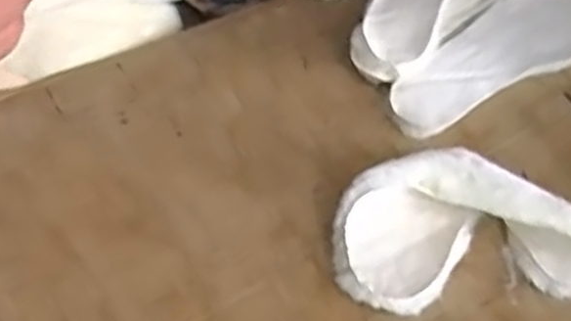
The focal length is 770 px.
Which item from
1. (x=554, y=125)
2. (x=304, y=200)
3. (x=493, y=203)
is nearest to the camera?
(x=493, y=203)

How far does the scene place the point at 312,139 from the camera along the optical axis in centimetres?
69.0

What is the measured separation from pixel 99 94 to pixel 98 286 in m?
0.208

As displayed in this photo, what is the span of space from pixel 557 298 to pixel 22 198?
43.3cm

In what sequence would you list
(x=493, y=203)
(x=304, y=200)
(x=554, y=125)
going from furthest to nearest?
(x=554, y=125) > (x=304, y=200) > (x=493, y=203)

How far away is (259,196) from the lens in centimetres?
64.9

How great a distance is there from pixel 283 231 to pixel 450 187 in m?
0.139

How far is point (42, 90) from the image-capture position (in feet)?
2.369

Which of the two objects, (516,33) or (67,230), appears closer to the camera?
(67,230)

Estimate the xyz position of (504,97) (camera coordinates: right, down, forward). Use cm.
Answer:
(20.7, -6.0, 72.5)

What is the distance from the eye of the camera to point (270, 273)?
598 mm

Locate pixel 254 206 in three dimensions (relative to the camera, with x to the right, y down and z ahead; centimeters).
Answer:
(-2.5, 3.9, 64.2)

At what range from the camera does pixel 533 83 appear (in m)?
0.735

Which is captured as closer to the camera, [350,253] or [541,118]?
[350,253]

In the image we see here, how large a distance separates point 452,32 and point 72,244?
1.340 ft

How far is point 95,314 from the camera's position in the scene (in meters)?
0.573

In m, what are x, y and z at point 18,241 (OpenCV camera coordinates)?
(-0.207, 0.063, 0.616)

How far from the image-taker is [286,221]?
632 mm

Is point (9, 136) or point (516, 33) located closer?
point (9, 136)

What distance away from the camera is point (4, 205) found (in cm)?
63.9

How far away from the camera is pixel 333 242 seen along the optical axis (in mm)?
604

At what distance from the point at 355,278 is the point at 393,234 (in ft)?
0.160

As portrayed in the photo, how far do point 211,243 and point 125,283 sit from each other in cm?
7.3
